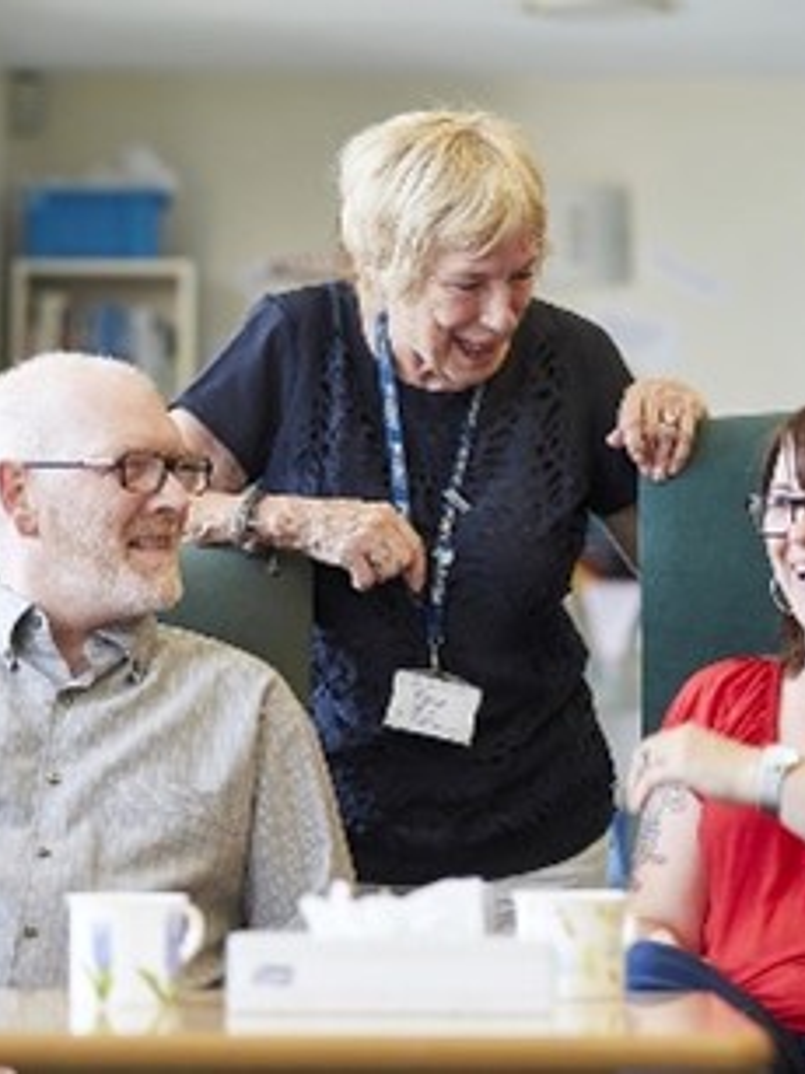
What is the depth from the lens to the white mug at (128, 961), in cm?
200.0
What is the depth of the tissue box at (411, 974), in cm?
189.3
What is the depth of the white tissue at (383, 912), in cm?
201.4
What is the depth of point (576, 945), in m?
2.031
